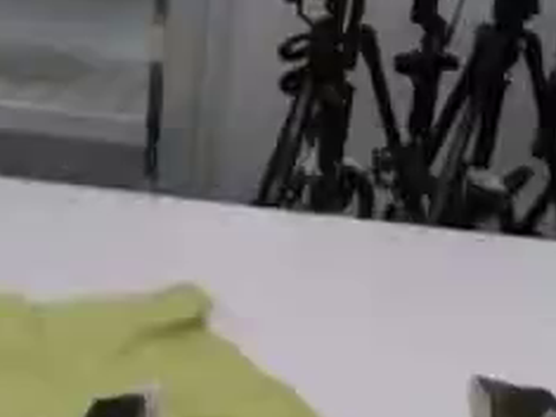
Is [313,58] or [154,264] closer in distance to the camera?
[154,264]

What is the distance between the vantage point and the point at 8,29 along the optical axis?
1491 millimetres

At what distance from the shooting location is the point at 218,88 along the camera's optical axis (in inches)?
66.35

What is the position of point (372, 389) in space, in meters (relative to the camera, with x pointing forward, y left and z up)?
(0.441, -0.054, -0.103)

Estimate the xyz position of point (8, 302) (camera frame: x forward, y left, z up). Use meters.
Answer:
(0.465, 0.159, -0.055)

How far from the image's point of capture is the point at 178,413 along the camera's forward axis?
399 mm

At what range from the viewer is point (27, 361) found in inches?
16.79

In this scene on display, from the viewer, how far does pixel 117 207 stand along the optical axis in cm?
65.4

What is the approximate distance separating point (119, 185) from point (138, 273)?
3.228 feet

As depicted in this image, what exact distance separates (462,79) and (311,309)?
0.886 meters

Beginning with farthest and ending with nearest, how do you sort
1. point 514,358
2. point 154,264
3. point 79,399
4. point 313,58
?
point 313,58, point 154,264, point 514,358, point 79,399

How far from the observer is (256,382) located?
16.76 inches

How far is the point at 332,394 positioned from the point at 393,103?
1172 mm

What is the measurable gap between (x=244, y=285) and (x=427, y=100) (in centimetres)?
77.8

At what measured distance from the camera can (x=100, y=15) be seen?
147.5 cm

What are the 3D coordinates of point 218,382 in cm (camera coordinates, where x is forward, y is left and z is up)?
(42.4, 3.2, -9.4)

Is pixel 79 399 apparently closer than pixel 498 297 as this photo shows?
Yes

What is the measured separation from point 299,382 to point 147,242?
0.679 ft

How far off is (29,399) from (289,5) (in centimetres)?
136.1

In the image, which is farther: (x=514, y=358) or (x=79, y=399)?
(x=514, y=358)

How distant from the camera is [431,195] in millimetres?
1288

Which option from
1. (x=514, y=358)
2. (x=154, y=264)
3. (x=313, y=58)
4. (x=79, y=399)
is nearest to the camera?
(x=79, y=399)

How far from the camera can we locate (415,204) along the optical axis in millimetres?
1283
